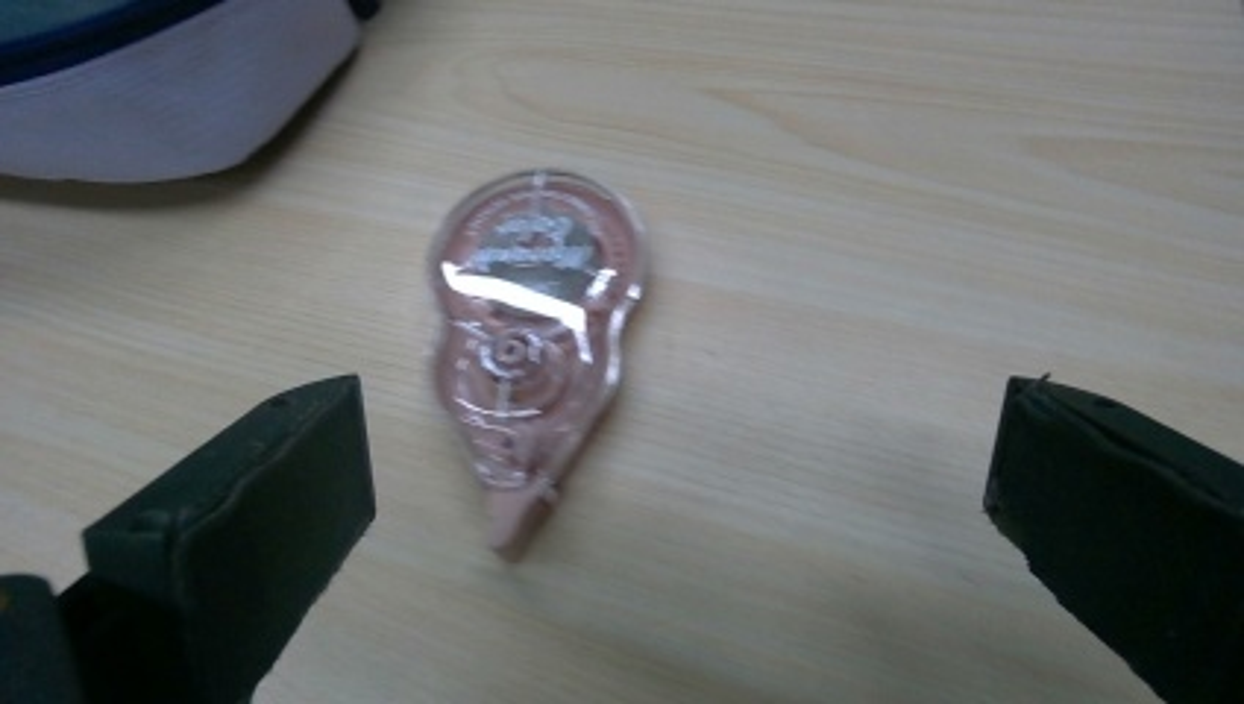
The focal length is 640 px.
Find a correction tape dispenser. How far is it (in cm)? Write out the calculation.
Pixel: (532, 344)
Opposite edges: (439, 337), (617, 386)
Size in the image = √((617 - 439)² + (386 - 337)²) = 185 px
Real size ≈ 4.1 cm
Distance from the camera = focal length · real size / size in the image = 640 · 4.1 / 185 = 14.2 cm
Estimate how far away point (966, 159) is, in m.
0.170
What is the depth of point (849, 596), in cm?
11.9
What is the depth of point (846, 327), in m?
0.148
